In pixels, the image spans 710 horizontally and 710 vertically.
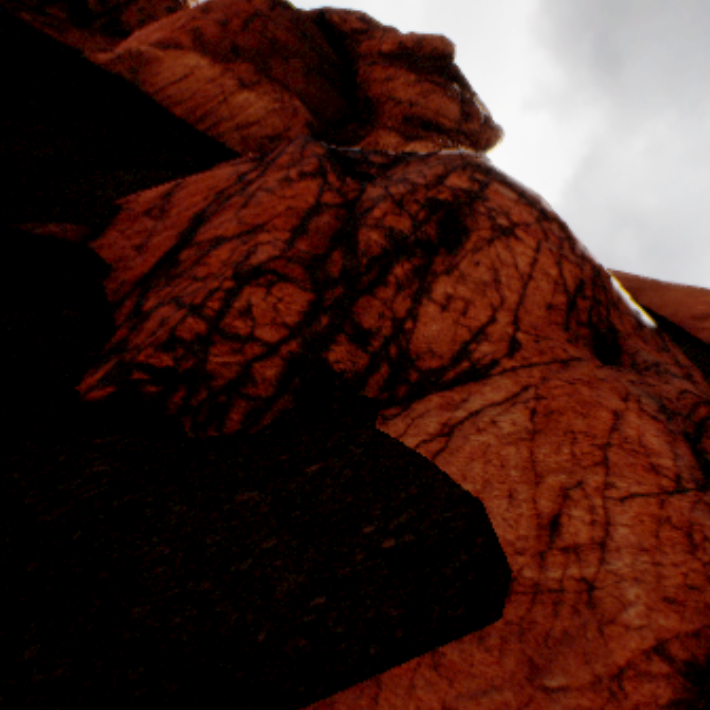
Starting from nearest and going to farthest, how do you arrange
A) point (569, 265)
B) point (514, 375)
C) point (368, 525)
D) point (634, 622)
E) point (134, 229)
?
point (634, 622), point (368, 525), point (514, 375), point (569, 265), point (134, 229)

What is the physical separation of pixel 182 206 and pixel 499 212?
3.66 meters

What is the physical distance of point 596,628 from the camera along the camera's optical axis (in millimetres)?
3852

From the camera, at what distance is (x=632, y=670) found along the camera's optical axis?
12.1 ft

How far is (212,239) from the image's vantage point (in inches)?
274

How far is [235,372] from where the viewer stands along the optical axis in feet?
18.2

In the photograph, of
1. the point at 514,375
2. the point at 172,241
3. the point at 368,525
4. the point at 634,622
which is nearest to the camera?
the point at 634,622

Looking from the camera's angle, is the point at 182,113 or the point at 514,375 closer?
the point at 514,375

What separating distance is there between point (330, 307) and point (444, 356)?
3.64 ft

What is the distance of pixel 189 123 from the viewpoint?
20.7 m

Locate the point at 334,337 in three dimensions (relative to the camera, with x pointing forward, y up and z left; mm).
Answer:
(5969, 132, 153)

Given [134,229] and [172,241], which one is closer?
[172,241]

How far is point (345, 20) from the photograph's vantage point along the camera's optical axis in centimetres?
2394

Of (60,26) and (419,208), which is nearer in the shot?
(419,208)

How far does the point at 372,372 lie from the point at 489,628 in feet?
8.69

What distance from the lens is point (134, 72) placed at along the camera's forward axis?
2119 cm

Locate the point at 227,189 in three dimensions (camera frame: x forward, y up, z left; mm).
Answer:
(8031, 1793, 1384)

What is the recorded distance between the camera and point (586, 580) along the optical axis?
4.19m

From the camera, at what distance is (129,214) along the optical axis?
875 centimetres

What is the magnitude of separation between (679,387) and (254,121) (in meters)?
16.9

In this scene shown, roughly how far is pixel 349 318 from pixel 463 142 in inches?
688

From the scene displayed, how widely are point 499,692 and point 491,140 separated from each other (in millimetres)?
21698

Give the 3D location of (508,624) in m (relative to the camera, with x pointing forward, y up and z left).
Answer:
(3.95, -1.67, -0.96)
